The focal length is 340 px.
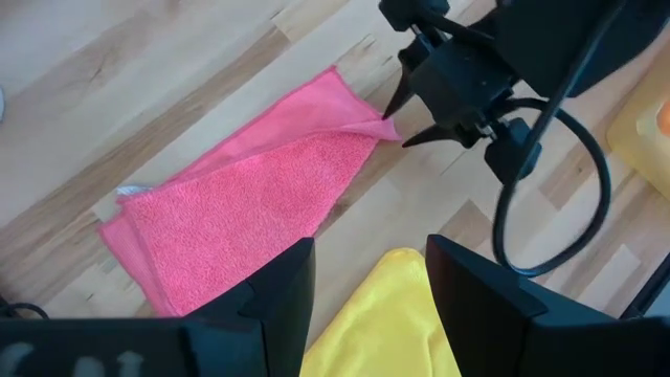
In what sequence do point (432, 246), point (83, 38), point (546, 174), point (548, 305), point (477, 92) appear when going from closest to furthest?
1. point (548, 305)
2. point (432, 246)
3. point (477, 92)
4. point (83, 38)
5. point (546, 174)

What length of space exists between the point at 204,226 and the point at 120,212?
0.084 meters

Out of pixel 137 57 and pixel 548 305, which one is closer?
pixel 548 305

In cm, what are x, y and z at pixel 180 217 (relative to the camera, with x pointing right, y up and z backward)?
(-15.4, -2.5, -33.0)

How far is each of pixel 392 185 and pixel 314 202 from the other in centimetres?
8.9

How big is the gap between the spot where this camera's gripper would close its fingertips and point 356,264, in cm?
25.8

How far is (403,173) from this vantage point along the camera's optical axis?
14.94 inches

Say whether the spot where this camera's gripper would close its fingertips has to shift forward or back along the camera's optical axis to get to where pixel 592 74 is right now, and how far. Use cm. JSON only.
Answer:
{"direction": "forward", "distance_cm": 5.8}

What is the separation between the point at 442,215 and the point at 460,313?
311 millimetres

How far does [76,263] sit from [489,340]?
0.379 m

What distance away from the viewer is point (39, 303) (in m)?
0.314

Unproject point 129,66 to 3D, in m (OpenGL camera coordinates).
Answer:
(-0.216, 0.130, -0.347)

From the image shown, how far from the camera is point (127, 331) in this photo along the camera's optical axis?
0.114 feet

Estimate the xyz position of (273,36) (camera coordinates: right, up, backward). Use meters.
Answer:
(-0.071, 0.173, -0.374)

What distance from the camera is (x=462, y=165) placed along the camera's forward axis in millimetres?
391

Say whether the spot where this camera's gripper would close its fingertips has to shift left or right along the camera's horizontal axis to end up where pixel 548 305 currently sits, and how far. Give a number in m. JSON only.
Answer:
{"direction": "right", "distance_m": 0.028}

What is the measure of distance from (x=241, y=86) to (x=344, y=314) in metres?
0.263

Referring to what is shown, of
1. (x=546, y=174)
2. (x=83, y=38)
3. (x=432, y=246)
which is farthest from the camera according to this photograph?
(x=546, y=174)

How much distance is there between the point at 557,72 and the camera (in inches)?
6.77

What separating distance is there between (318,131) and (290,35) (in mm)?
118

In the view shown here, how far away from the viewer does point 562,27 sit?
0.529ft

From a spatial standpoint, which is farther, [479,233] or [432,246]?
[479,233]

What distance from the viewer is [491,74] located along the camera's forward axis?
22.0 centimetres

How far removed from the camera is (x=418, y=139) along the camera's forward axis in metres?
0.331

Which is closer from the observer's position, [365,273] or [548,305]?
[548,305]

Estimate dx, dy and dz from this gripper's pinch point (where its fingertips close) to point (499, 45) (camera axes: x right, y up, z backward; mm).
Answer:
(78, 99, -74)

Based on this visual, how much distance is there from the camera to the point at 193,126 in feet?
1.152
